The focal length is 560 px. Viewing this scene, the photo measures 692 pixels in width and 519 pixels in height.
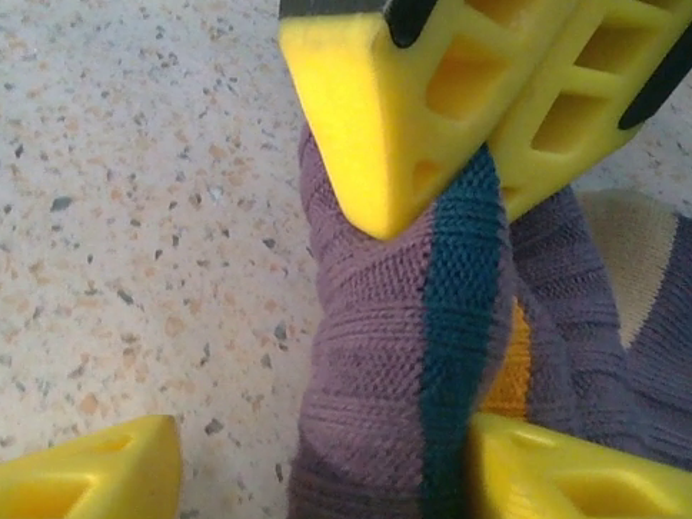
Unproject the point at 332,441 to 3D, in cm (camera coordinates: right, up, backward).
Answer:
(-0.2, -2.6, -8.1)

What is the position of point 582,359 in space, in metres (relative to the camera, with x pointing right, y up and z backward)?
(0.046, -0.020, -0.114)

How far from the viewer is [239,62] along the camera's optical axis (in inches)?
6.51

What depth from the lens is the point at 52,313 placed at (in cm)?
11.0

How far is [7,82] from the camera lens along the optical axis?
0.138 metres

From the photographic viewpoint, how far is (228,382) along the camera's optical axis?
114 mm

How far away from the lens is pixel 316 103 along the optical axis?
0.088 meters

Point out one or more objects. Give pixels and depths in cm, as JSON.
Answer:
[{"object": "roll", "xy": [405, 373], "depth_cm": 7.7}]

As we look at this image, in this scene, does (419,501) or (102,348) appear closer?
(419,501)

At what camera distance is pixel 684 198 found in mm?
188

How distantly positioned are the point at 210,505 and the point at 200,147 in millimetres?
86

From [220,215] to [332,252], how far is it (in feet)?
0.154

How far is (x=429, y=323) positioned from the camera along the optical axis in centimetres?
7.7

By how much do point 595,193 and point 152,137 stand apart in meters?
0.127

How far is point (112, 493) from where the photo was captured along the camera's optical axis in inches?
2.62

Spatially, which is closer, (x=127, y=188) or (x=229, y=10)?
(x=127, y=188)

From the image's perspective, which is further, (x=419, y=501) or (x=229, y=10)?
(x=229, y=10)

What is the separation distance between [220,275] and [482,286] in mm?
67
